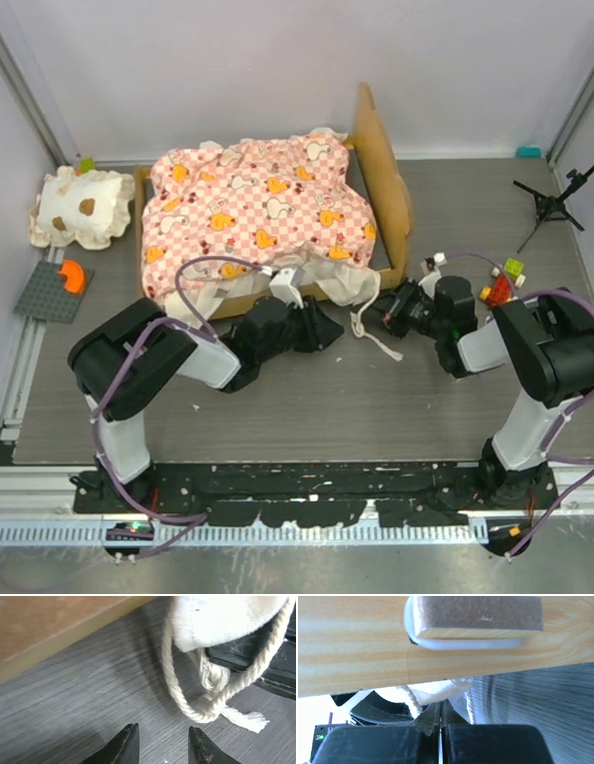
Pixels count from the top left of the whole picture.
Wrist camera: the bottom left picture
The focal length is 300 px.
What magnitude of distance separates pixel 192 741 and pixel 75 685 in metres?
0.07

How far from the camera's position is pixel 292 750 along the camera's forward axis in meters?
0.28

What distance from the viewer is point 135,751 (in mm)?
132

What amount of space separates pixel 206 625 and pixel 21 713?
0.311 feet

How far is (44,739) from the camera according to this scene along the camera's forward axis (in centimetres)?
14.5

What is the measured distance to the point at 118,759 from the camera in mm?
99

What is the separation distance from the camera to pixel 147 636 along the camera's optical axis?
0.20m

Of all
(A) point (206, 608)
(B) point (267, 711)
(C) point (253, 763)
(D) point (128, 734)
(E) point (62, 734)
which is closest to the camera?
(A) point (206, 608)

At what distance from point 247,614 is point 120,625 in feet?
0.33

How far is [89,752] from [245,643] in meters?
0.10

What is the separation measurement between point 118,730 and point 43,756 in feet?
0.14

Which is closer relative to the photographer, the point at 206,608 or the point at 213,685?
the point at 206,608

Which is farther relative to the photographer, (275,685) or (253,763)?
(253,763)

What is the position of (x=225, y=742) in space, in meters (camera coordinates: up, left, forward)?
(-0.048, -0.059, 0.223)

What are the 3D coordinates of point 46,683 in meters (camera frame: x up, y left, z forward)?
(-0.002, 0.049, 0.151)

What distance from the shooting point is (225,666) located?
14.4 cm

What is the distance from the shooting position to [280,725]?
0.27 meters

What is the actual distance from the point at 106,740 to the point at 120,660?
4.7 centimetres

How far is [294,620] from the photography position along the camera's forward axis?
0.499 ft

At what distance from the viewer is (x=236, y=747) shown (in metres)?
0.23

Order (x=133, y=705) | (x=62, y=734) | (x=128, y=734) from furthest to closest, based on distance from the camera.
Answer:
(x=133, y=705), (x=62, y=734), (x=128, y=734)

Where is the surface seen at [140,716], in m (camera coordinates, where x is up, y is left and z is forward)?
(-0.022, 0.004, 0.181)

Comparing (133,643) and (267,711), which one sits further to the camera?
(267,711)
